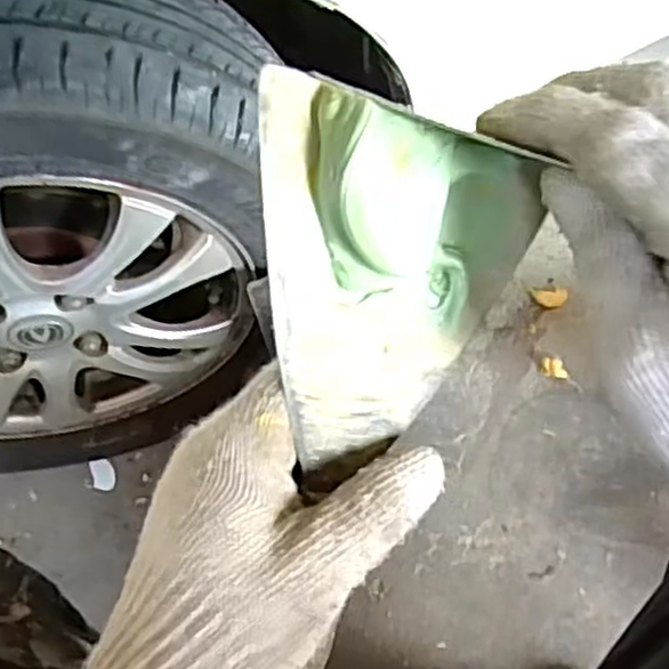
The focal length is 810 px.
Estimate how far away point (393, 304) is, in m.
0.253
